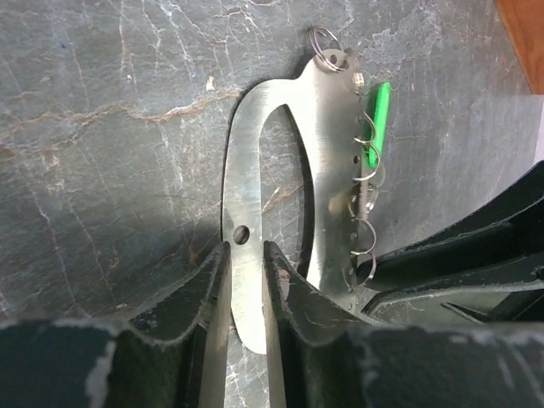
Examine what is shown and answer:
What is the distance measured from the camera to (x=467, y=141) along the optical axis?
1.161ft

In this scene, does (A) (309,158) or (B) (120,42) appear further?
(A) (309,158)

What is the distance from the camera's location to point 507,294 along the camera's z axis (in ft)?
0.620

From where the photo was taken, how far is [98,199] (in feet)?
0.366

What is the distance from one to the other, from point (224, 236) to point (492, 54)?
352 millimetres

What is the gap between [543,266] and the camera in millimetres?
174

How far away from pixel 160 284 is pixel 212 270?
1.23 inches

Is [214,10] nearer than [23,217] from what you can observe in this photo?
No

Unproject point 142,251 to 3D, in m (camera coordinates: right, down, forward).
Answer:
(-0.044, 0.016, 0.125)

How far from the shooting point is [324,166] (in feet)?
0.613

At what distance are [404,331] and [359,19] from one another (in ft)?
0.651

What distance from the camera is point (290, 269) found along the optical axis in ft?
0.377

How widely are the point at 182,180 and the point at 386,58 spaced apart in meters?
0.154

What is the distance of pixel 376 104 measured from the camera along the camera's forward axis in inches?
8.39

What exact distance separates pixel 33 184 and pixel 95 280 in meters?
0.035

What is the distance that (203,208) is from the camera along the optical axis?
141mm

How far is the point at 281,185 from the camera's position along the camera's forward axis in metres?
0.173

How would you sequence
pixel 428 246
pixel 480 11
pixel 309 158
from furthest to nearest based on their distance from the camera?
1. pixel 480 11
2. pixel 428 246
3. pixel 309 158

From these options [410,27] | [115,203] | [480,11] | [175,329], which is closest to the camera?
[175,329]

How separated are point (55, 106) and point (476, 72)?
13.90 inches

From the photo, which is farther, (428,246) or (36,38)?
(428,246)

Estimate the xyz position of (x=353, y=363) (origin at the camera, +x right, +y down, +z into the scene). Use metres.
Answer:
(0.007, 0.014, 0.033)

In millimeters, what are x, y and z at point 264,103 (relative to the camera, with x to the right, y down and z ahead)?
(-3, -41, 156)
